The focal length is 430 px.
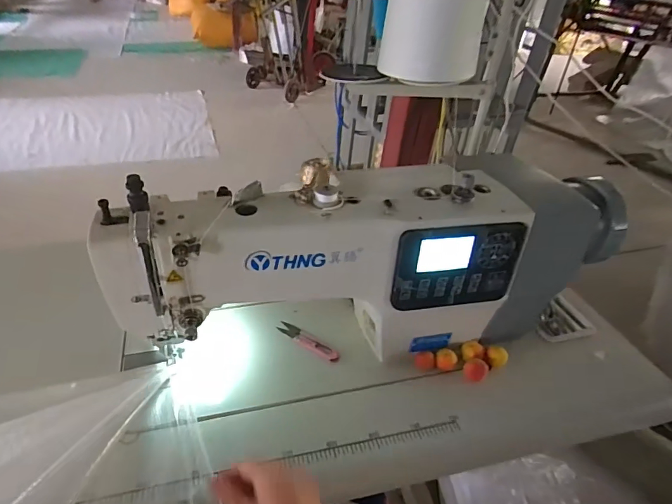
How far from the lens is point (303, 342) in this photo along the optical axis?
1.914ft

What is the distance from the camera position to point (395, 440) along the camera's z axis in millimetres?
484

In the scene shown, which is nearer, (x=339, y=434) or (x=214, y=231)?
(x=214, y=231)

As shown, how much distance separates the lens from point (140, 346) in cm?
55.6

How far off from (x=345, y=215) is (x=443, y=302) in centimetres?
16.0

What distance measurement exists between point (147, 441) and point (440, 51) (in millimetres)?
687

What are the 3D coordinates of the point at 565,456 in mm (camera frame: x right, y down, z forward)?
(480, 432, 927)

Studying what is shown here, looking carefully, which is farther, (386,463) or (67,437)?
(386,463)

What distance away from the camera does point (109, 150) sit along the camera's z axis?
8.035ft

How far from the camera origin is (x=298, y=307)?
0.641 m

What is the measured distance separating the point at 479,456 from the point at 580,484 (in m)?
0.553

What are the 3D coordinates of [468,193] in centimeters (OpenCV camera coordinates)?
(14.0, -6.1, 47.6)

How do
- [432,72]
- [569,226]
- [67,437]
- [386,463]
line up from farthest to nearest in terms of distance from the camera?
[432,72] > [569,226] > [386,463] > [67,437]

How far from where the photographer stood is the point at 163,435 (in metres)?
0.456

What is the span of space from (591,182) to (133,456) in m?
0.628

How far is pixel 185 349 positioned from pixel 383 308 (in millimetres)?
272

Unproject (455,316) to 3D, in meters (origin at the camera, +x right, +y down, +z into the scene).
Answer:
(0.167, 0.094, 0.621)

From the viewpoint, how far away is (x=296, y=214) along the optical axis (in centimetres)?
44.3

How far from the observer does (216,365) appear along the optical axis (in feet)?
1.846

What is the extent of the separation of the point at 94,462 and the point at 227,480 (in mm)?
160

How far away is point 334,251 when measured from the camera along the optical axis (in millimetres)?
445

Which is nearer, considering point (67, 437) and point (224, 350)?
point (67, 437)

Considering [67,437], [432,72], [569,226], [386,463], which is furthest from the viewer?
[432,72]
